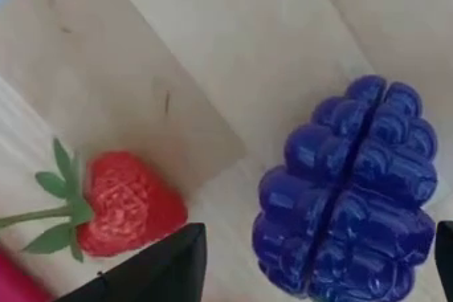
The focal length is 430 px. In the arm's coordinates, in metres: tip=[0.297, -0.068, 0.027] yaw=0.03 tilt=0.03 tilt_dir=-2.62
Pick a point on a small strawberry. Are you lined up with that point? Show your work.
Small strawberry: at (127, 211)
Where the gripper would land: (319, 239)
Offset right in the image ≈ -0.053 m
Offset up in the image ≈ 0.002 m
Image right, in the arm's axes = (cos(yaw), sin(yaw)) = (cos(0.03), sin(0.03)) = (1.000, 0.030)
Image up, in the arm's axes = (-sin(yaw), cos(yaw)) = (-0.030, 1.000)
Move = offset right × image right + offset up × image up = -0.053 × (1.000, 0.030) + 0.002 × (-0.030, 1.000) = (-0.053, 0.000) m
Target = tip + move = (0.297, -0.068) + (-0.053, 0.000) = (0.244, -0.068) m
Distance to move = √((-0.053)² + 0.000²) = 0.053 m
Lined up (within 0.02 m)? 0.053 ≥ 0.02, so no
